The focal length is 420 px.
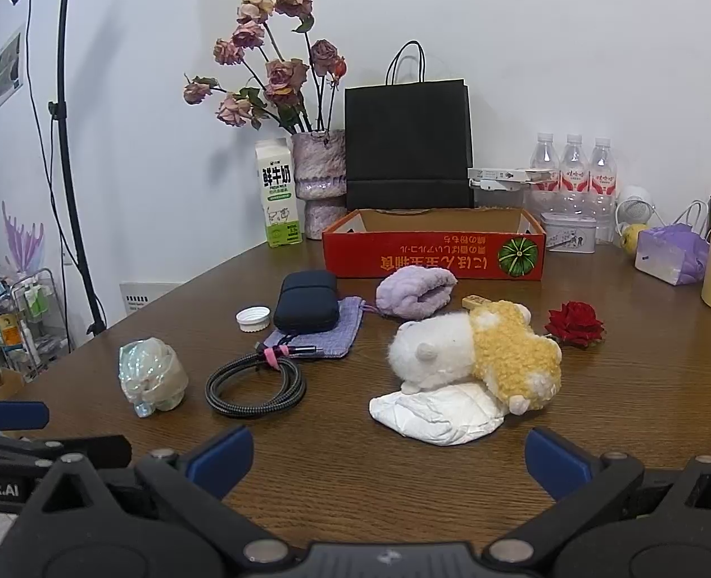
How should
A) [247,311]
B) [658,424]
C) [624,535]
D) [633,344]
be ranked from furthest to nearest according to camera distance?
[247,311]
[633,344]
[658,424]
[624,535]

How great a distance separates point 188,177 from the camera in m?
1.126

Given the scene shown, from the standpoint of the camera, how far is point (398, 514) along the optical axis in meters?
0.217

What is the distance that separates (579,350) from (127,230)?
1.394 meters

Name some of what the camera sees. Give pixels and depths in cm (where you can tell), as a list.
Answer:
- red rose (575, 324): 37.1 cm
- white cloth (438, 414): 27.5 cm
- red cardboard box (435, 256)
- light stand (66, 149): 79.1 cm

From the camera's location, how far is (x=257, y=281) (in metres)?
0.673

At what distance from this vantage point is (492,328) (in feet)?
0.997

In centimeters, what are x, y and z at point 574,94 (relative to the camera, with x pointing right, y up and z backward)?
(44.1, 41.8, -71.7)

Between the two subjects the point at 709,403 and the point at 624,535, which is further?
the point at 709,403

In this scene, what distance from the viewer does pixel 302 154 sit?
2.786 feet

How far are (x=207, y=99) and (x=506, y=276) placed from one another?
925mm

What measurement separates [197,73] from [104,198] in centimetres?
59.7

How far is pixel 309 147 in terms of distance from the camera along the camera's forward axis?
83.7cm

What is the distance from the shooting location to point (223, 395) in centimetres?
35.7

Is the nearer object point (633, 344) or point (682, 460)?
point (682, 460)

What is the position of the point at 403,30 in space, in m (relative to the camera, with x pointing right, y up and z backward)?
(0.094, 0.578, -0.797)

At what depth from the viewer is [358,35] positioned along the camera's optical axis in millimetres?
834

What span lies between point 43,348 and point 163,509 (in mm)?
2003
